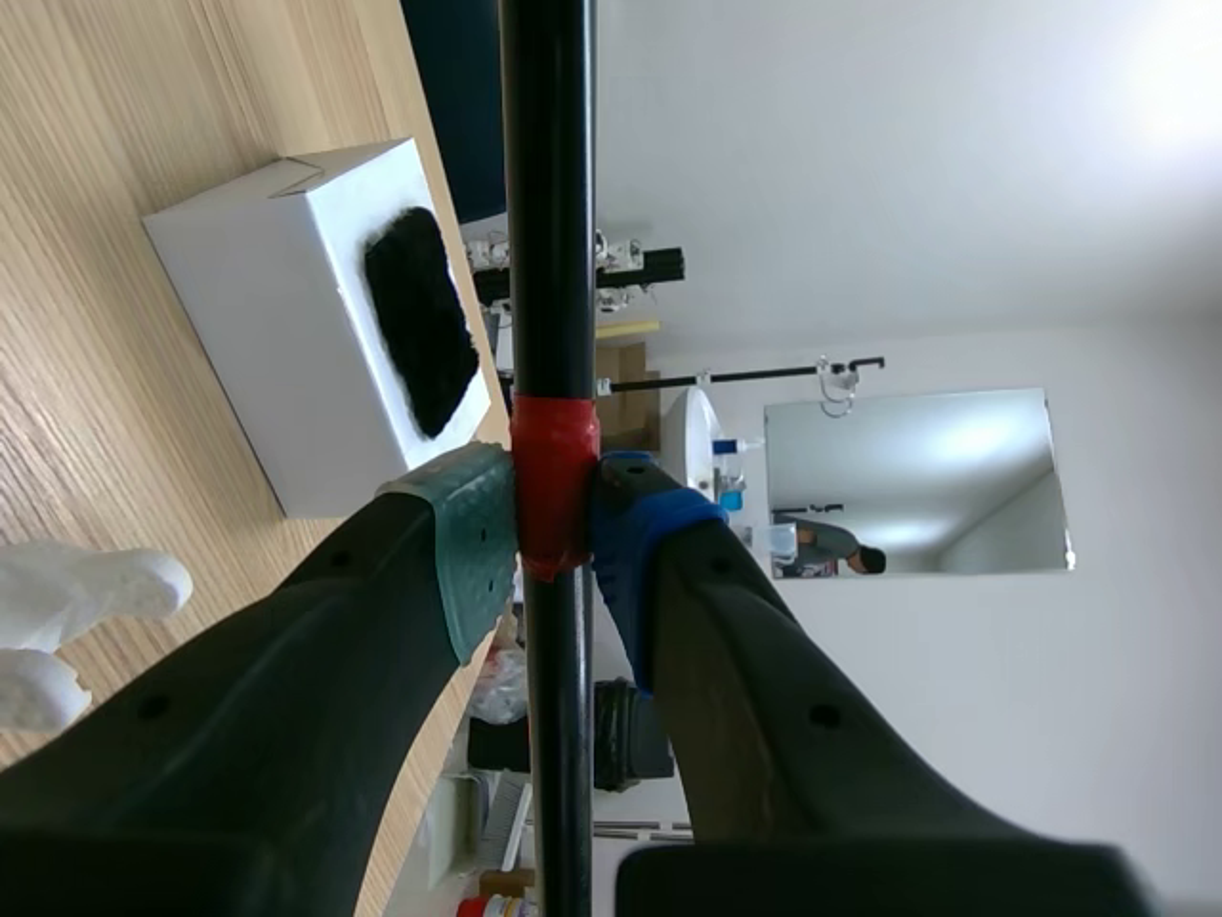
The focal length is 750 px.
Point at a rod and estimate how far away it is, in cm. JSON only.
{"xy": [548, 213], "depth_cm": 9.9}
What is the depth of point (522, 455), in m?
0.112
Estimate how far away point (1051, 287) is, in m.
2.390
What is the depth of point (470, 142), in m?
0.619
